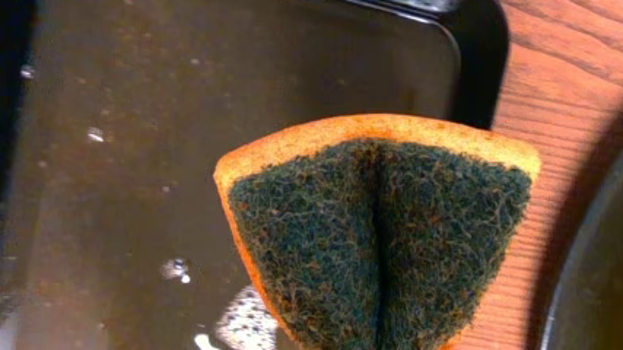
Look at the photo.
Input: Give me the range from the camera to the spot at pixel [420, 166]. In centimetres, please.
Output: 8 cm
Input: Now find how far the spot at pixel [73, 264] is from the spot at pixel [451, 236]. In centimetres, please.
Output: 18 cm
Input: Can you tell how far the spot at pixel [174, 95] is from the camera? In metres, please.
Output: 0.20 m
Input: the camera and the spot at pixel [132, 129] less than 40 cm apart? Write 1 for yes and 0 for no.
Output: 1
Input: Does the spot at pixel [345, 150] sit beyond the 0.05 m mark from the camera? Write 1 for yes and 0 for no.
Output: 1
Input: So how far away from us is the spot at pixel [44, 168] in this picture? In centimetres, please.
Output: 21 cm
